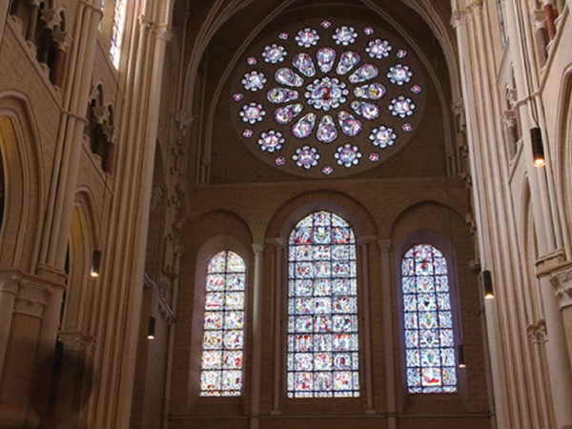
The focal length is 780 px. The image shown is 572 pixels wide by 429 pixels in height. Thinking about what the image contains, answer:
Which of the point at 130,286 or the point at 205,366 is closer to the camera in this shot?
the point at 130,286

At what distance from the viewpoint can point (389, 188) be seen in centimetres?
2181

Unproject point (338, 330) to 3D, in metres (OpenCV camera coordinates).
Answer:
(1.42, 3.11, 20.94)

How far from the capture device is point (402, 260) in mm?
21719

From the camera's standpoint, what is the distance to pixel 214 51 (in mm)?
24578

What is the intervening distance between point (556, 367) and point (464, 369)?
1021cm

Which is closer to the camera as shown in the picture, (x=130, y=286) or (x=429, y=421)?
(x=130, y=286)

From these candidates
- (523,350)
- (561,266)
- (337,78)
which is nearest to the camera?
(561,266)

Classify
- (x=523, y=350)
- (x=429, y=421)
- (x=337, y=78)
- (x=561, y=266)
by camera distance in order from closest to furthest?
(x=561, y=266) → (x=523, y=350) → (x=429, y=421) → (x=337, y=78)

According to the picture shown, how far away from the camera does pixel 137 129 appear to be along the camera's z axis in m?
15.6

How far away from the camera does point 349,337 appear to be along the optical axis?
68.3 feet

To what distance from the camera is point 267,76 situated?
24562mm

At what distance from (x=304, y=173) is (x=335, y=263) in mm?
2893

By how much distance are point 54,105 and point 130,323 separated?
4.47 metres

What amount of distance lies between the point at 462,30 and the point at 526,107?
5.33 meters

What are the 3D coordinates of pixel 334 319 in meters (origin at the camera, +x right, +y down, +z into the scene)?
(1.30, 2.85, 21.09)

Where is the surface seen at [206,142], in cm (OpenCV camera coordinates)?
(-237, -214, 2327)

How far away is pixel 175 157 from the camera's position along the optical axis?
21.0 metres

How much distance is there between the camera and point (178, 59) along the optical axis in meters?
21.8

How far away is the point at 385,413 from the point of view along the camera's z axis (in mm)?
19359

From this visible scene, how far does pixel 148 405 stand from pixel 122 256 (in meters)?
5.19

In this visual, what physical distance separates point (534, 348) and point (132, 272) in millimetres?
7226

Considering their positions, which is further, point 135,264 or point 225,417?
point 225,417
